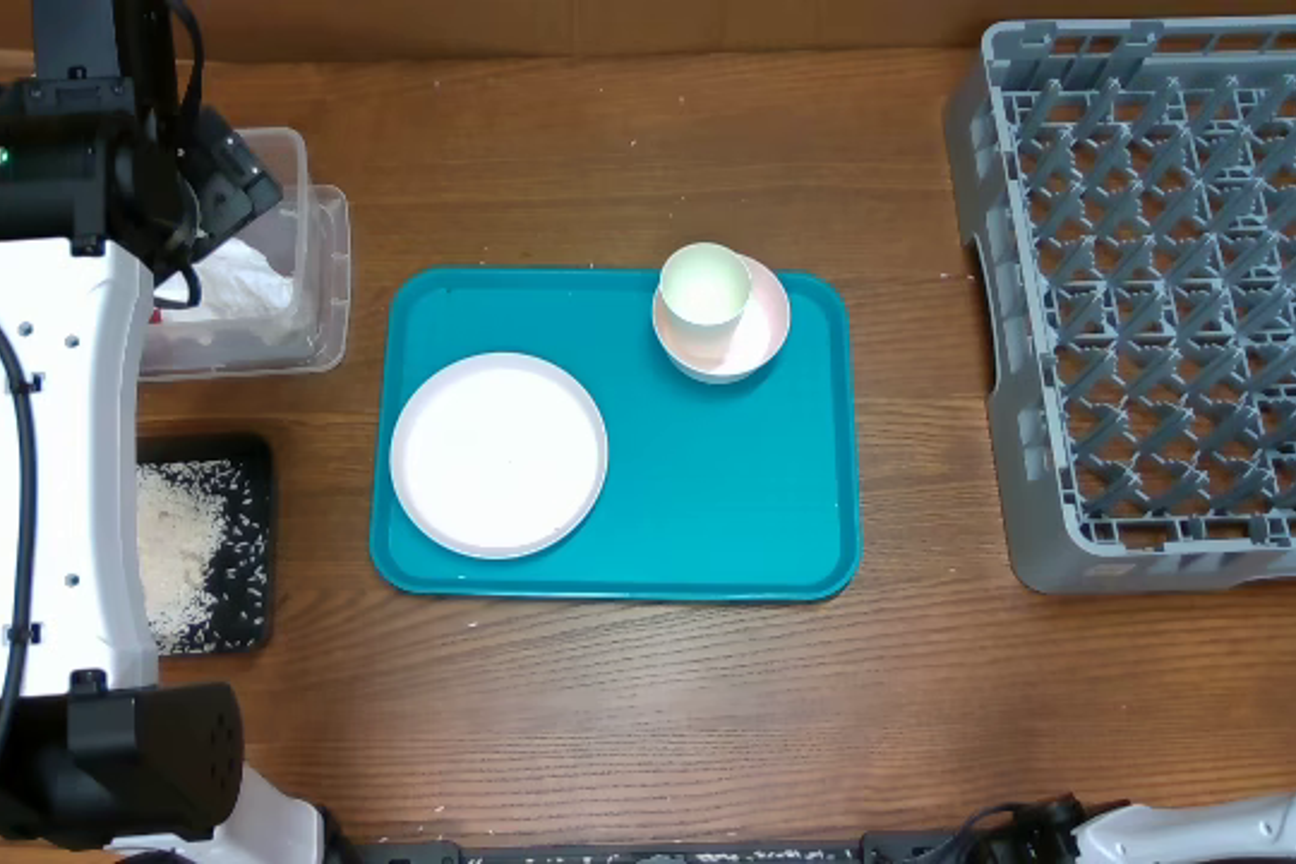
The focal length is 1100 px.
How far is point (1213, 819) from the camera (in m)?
0.57
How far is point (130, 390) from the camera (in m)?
0.46
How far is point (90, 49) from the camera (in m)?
0.49
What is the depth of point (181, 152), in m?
0.62
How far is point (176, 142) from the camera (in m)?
0.62
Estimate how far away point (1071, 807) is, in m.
0.70
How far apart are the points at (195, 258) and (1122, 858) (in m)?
0.64
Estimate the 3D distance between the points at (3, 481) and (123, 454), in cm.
4.7
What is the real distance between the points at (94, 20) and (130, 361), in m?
0.16
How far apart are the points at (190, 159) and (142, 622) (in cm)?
29.5
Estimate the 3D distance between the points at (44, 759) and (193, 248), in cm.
29.6
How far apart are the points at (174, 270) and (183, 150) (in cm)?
6.8
